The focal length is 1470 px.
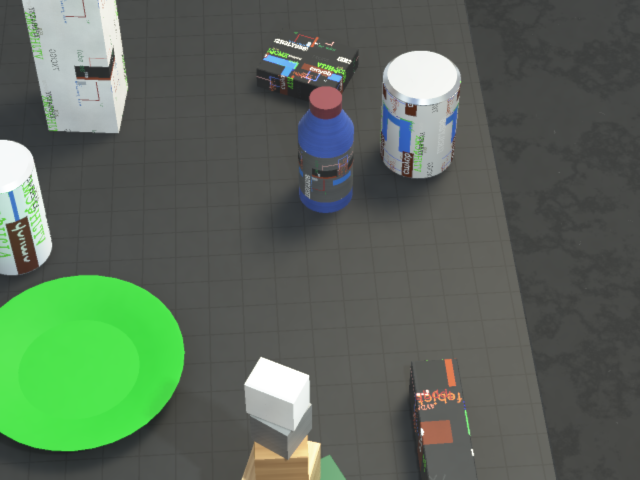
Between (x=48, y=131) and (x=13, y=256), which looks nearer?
(x=13, y=256)

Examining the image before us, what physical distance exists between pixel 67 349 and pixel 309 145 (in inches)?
11.38

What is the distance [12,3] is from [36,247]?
15.22 inches

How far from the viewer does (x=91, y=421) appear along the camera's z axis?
1265 mm

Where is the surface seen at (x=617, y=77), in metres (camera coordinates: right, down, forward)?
(0.552, -0.302, 2.725)

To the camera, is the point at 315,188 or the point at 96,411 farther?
the point at 315,188

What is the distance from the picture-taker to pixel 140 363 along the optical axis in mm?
1307

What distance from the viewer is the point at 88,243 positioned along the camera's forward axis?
140.3 centimetres

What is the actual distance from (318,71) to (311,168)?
17.0 cm

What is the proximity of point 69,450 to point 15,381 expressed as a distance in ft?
0.325

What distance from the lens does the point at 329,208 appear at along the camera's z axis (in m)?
1.422

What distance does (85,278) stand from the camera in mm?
1352

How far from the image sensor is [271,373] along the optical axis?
1.076m

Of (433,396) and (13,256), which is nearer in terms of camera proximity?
(433,396)

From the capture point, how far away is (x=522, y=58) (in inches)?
108.62

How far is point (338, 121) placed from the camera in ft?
4.436

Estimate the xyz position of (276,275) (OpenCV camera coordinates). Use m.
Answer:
(-0.041, 0.033, 1.377)
